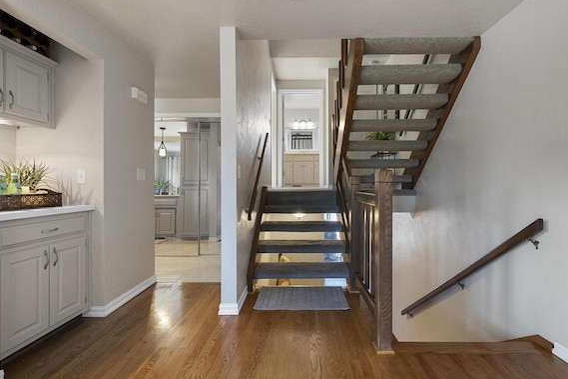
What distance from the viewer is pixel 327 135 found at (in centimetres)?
645

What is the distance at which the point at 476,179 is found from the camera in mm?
2723

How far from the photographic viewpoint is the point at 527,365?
1770 mm

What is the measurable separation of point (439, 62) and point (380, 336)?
2874 mm

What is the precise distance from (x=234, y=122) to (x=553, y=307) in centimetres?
251

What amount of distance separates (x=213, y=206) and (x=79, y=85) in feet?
9.79

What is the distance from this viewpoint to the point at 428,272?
367cm

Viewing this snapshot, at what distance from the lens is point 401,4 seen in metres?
2.23

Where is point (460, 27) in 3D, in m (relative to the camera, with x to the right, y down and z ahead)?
(1.43, -1.31, 2.54)

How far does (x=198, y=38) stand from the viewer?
2882mm

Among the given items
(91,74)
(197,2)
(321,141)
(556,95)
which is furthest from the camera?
(321,141)

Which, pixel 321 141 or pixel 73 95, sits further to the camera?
pixel 321 141

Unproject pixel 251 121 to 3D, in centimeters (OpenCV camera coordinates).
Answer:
(-34, -71, 337)

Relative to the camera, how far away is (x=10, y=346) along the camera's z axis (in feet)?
6.43

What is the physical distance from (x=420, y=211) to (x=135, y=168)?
128 inches

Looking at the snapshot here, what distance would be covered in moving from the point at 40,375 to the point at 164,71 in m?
3.07

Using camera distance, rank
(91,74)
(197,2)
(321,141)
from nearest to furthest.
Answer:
(197,2)
(91,74)
(321,141)

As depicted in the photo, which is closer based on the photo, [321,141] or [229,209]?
[229,209]

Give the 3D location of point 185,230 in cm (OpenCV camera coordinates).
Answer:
(-175, 72, 580)

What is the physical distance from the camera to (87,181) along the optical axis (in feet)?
8.86

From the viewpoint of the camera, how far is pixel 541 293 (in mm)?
2019

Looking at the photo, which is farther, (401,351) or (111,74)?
(111,74)

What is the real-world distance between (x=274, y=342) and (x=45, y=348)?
4.89ft
